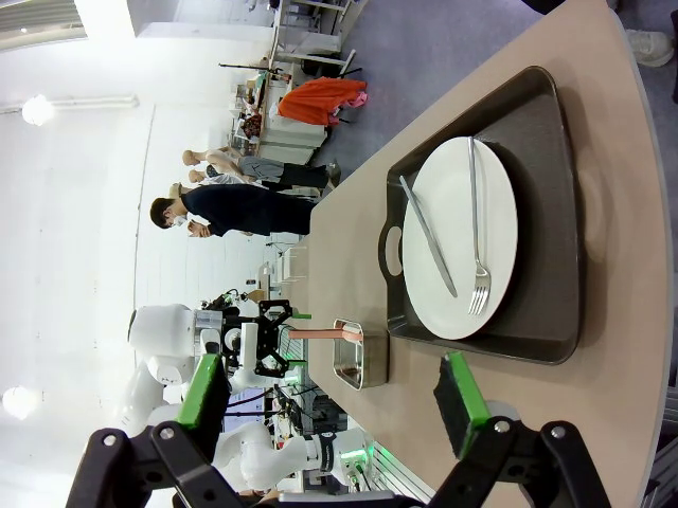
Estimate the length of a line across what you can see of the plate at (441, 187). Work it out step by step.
Actual size ≈ 23.6 cm
Edge pixels: (449, 339), (468, 154)
Size in pixels = √((468 − 449)² + (339 − 154)²) = 186 px
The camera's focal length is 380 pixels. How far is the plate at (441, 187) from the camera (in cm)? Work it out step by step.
Depth = focal length × actual size / size in pixels = 380 × 23.6 / 186 = 48.2 cm
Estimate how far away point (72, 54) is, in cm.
323.8
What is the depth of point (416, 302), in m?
0.564
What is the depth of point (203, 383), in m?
0.121
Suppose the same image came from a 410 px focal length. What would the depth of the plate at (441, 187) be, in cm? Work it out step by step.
Depth = focal length × actual size / size in pixels = 410 × 23.6 / 186 = 52.0 cm
